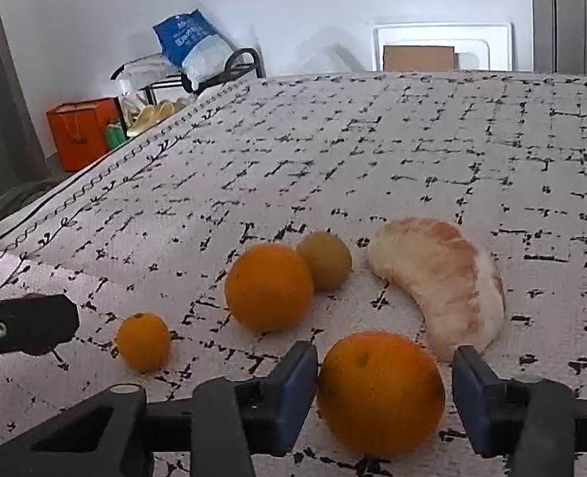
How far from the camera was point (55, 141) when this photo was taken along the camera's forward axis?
2498 mm

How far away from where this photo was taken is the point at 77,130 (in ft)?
7.776

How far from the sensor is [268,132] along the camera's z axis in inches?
16.66

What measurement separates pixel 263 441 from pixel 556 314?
6.00 inches

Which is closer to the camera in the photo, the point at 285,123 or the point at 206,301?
the point at 206,301

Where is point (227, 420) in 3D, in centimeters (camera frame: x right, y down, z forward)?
(-1.2, 3.0, 8.3)

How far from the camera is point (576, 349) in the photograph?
0.176 m

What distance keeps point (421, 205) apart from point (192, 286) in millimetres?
128

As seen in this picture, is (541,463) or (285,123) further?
(285,123)

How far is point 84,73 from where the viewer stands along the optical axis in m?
2.388

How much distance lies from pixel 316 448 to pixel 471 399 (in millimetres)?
88

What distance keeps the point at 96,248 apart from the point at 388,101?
268 mm

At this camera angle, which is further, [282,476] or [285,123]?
[285,123]

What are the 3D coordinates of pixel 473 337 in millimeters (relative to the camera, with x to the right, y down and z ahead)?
(66, 37, 185)

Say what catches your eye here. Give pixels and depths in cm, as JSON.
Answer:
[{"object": "patterned tablecloth", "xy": [509, 159], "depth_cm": 30.6}, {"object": "peeled citrus wedge", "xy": [449, 289], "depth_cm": 20.5}, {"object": "brownish round fruit", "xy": [324, 261], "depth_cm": 23.3}, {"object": "small orange fruit", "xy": [142, 342], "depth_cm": 21.3}]

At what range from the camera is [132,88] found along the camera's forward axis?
1976mm

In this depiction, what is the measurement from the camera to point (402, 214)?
0.274 metres

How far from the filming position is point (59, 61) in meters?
2.423
